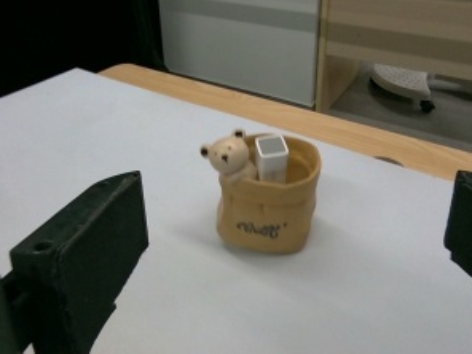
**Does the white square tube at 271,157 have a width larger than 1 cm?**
Yes.

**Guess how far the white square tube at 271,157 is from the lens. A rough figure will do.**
~9 in.

